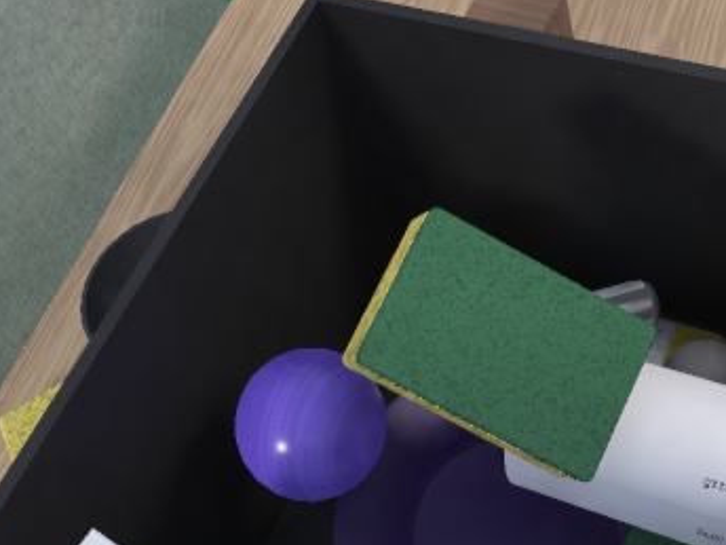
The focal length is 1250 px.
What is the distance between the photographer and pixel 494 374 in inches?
18.53

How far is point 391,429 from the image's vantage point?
0.59 meters

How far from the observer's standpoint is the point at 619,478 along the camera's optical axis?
0.49 metres

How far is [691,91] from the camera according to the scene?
515mm

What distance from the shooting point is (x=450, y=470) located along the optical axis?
592 mm

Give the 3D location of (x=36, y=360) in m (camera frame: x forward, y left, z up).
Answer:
(0.797, 0.203, -0.054)

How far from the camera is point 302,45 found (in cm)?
58.2

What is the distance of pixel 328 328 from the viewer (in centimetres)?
68.4

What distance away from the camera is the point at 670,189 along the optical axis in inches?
23.02

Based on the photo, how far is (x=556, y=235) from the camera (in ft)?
2.21
